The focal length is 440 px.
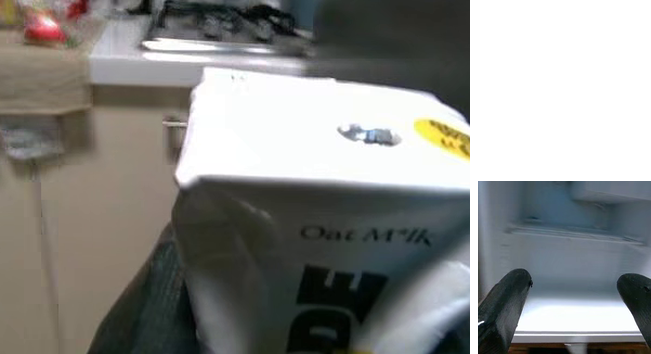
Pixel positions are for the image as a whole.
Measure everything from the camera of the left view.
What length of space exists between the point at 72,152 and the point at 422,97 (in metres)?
0.599

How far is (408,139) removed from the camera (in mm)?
62

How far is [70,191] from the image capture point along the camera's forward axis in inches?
25.32

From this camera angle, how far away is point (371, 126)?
0.064 metres

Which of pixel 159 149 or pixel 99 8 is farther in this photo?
pixel 99 8

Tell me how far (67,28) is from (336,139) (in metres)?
0.594

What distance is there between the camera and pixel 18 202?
2.099ft

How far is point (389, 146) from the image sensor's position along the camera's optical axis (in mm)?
60

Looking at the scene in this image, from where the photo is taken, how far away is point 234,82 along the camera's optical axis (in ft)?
0.242

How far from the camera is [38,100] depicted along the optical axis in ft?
1.799

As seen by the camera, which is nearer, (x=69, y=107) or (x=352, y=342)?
(x=352, y=342)

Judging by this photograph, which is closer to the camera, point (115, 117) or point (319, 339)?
point (319, 339)

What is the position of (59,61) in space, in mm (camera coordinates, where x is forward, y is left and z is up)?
(538, 214, 140)

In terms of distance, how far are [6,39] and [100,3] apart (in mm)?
476

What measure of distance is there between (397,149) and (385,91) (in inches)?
0.75

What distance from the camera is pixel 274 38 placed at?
688 mm

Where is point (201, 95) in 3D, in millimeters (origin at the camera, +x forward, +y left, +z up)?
(70, 5, 13)
